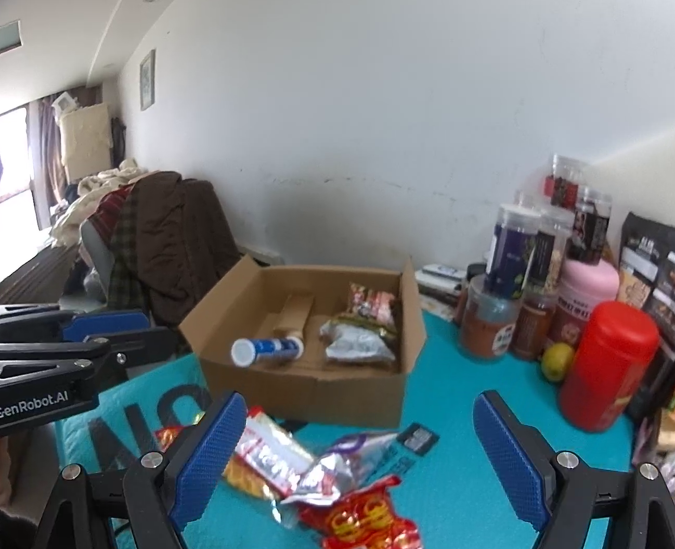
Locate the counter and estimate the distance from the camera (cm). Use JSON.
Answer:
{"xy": [496, 379], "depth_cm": 39.4}

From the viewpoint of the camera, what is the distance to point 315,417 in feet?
1.104

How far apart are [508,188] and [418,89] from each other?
27.0 cm

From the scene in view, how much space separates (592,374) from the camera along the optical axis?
0.888ft

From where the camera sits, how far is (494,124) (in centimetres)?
48.7

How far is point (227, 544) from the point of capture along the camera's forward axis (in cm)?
20.3

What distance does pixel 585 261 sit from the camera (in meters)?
0.358

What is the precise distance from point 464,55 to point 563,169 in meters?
0.287

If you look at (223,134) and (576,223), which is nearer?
(576,223)

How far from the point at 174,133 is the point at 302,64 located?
1.019 meters

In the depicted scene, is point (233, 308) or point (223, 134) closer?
point (233, 308)

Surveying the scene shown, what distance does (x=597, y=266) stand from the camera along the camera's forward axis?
0.353 meters

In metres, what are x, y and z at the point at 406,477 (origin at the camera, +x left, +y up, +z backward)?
(-0.068, -0.205, -0.272)

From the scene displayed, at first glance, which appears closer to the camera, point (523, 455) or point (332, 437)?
point (523, 455)

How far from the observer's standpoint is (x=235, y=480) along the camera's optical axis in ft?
0.827

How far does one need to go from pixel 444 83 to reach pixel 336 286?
0.446 meters

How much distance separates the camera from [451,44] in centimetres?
47.6

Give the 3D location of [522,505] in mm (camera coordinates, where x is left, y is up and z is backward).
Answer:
(-48, -60, -57)
